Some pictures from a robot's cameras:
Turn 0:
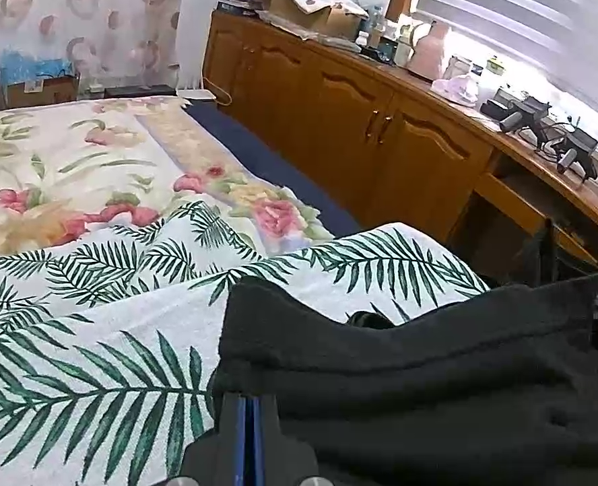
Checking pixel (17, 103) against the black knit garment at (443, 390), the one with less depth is the black knit garment at (443, 390).
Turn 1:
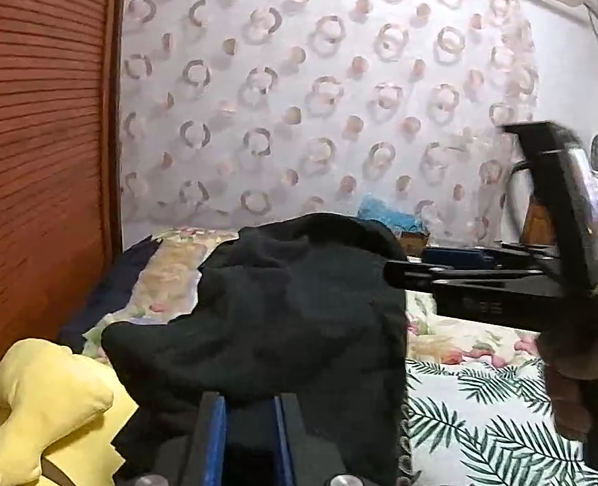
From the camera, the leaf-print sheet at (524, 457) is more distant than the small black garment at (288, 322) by 0.08m.
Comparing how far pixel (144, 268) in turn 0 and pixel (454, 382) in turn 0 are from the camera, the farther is pixel (144, 268) in turn 0.
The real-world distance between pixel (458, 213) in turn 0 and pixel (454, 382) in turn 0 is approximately 1.14m.
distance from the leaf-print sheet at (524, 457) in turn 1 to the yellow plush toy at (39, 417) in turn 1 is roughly 0.46m
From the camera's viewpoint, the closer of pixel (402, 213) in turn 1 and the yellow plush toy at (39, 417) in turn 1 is the yellow plush toy at (39, 417) in turn 1.
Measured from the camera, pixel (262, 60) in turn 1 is 1.87m away.
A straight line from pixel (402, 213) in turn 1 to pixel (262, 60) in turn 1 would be 1.04m long.
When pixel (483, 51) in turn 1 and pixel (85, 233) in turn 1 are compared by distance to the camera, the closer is pixel (85, 233) in turn 1.
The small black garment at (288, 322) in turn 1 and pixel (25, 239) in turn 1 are 0.71m apart.
